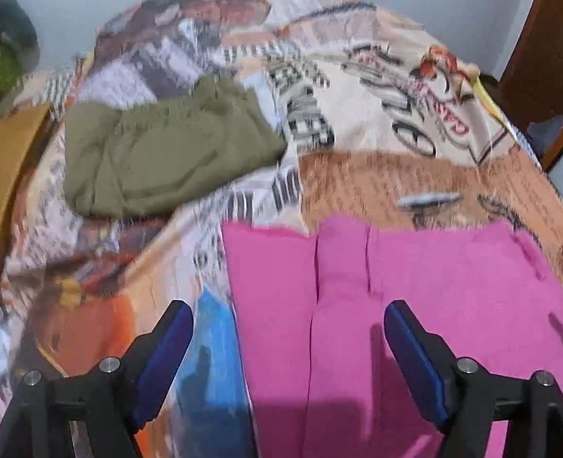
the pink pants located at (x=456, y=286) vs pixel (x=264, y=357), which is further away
The pink pants located at (x=456, y=286)

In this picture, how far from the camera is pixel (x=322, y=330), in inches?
5.3 in

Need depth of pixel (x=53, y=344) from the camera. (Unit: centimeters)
18.7 cm

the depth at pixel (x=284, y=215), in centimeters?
26.1 cm

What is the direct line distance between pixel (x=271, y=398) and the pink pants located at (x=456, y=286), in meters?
0.122 m

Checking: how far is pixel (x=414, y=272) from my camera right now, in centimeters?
16.0 cm

